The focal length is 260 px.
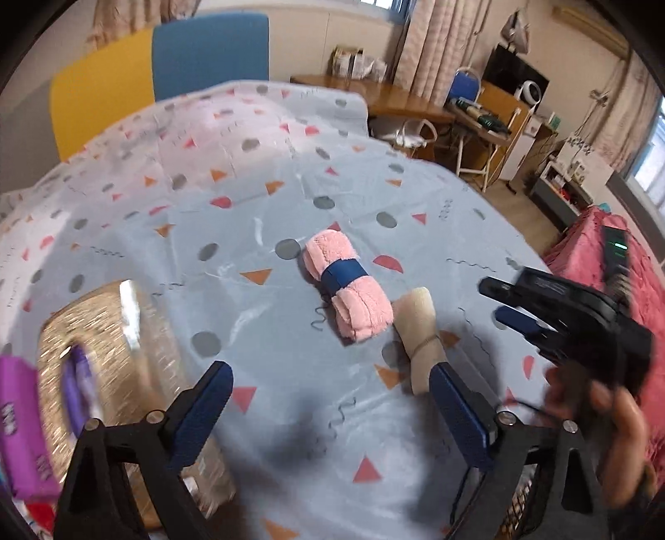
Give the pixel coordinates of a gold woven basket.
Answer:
[104,374]

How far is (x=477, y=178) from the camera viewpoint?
5.125ft

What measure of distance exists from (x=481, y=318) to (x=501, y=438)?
0.897 ft

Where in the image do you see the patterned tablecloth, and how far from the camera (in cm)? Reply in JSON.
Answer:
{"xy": [258, 233], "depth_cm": 31.1}

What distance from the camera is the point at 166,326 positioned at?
0.199 m

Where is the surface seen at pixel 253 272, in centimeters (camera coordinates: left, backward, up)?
(8.7, -28.1, 2.0)

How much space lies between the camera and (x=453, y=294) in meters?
0.304

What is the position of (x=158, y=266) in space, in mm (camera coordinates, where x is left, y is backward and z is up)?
(210, -260, 29)

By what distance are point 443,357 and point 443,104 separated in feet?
5.137

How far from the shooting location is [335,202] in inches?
14.34

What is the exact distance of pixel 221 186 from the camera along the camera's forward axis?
1.142 ft

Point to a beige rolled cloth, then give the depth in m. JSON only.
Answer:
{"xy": [420, 332], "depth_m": 0.227}

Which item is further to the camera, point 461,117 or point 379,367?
point 461,117

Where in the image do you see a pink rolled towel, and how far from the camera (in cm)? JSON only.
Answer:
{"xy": [348, 287], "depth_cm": 24.9}

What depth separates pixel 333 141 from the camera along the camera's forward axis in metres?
0.470

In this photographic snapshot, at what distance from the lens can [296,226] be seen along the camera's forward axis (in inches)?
12.89

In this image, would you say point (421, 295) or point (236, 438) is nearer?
point (236, 438)

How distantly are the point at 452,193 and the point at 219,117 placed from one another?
1.613 feet

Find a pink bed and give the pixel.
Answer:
(580, 249)

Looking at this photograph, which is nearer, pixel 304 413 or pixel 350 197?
pixel 304 413

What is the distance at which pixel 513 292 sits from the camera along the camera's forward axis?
0.177m

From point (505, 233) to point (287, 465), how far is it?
0.516 meters
